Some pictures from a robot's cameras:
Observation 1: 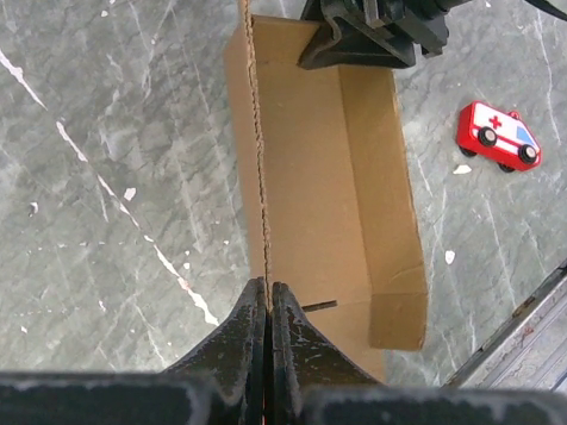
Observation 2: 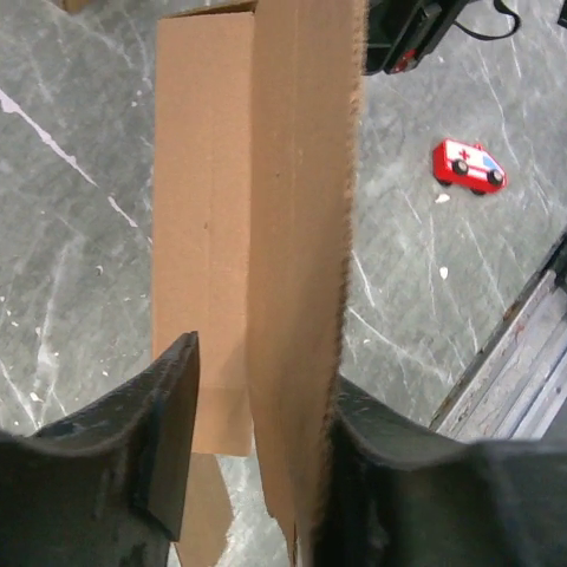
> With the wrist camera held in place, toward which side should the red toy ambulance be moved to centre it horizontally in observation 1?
Left
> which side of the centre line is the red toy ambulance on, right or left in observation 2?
Right
